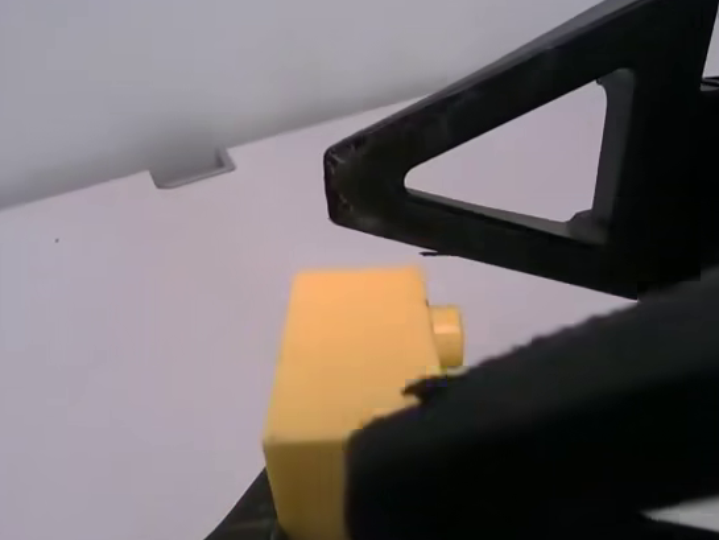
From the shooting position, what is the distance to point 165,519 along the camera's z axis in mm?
257

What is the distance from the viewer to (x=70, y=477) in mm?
268

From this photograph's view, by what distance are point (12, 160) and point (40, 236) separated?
0.071 metres

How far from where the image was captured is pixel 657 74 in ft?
0.306

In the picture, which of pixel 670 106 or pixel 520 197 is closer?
pixel 670 106

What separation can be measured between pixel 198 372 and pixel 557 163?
359 mm

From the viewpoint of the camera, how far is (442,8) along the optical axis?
0.495m

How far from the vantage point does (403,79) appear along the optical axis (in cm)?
53.1

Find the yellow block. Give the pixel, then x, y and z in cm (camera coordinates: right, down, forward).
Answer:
(350, 367), at (-0.1, 1.2, 6.1)

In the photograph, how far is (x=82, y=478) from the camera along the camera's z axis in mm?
268

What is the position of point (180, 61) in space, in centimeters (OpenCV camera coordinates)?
(-14.2, -16.5, 40.7)

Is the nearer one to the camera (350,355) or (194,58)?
(350,355)

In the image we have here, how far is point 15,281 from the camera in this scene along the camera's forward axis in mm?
348

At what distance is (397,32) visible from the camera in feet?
1.605

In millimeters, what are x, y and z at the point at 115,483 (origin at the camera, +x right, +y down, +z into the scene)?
(-125, 110, 267)

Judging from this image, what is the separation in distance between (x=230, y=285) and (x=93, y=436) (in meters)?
0.121

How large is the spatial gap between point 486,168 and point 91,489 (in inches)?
14.73

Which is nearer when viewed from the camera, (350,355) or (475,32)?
(350,355)
